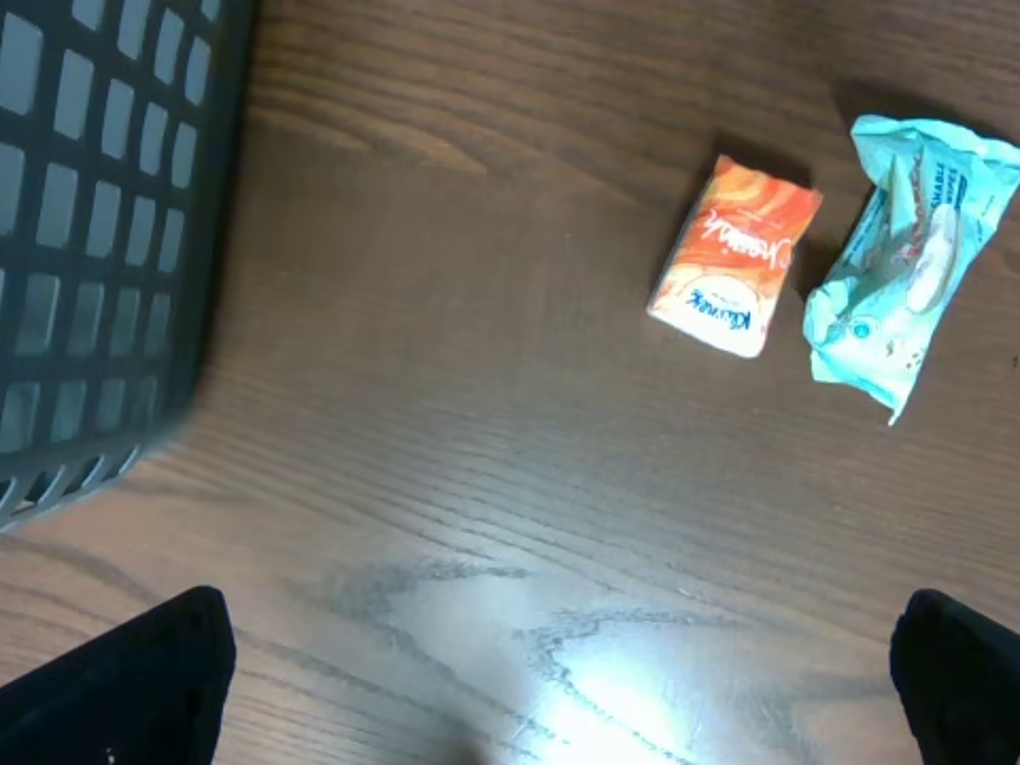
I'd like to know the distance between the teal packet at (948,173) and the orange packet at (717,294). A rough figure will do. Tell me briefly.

Between the teal packet at (948,173) and the orange packet at (717,294), the distance is 4in.

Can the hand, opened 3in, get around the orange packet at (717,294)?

Yes.

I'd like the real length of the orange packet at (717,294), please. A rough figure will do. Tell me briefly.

Lengthwise, the orange packet at (717,294) comes in at around 3in.

